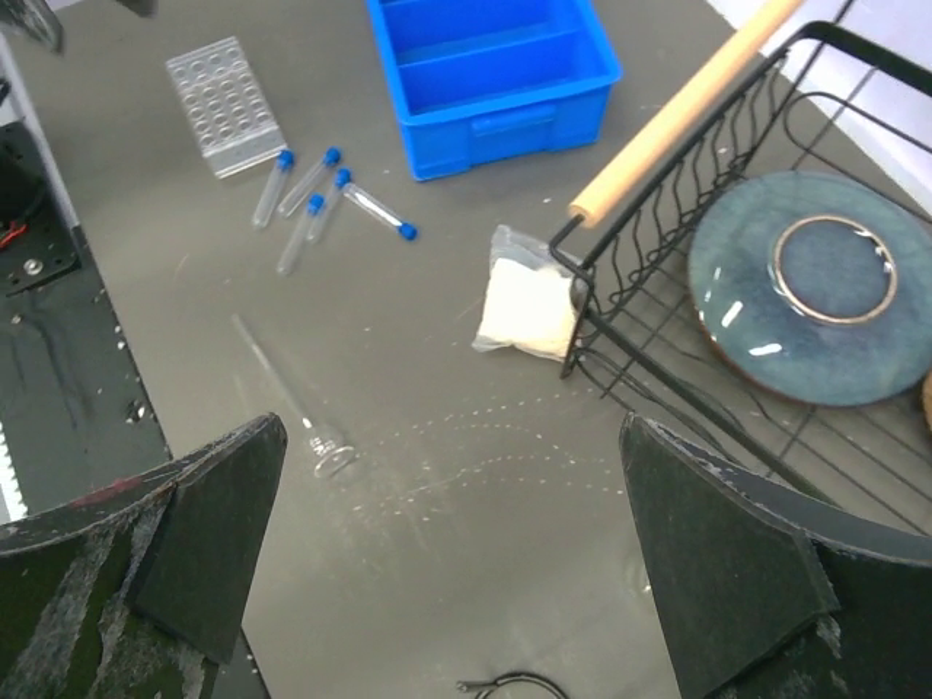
Query: Drag the basket at (862, 459) horizontally toward the nearest side edge of the frame. Which of its sides is at the front, right or left?
Result: Right
Query: To drag the basket at (862, 459) away from the centre of the photo, which way should it be pulled, left or right?
Result: Right
Query: If the camera had to face away from the blue cap at (315, 203), which way would it rotate, left or right?
Result: Right
